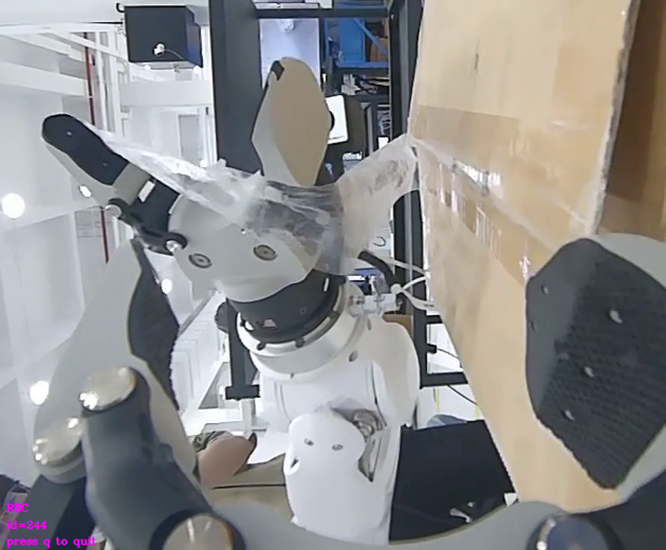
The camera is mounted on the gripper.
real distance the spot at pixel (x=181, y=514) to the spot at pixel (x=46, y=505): 0.026 m
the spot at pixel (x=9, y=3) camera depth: 3.250 m
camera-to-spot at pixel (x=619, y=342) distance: 0.085 m
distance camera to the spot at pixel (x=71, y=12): 3.276 m
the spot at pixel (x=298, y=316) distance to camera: 0.307 m
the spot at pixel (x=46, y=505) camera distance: 0.083 m
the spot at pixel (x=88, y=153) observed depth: 0.261 m
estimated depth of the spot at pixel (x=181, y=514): 0.071 m
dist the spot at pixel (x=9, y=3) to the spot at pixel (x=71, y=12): 0.375 m
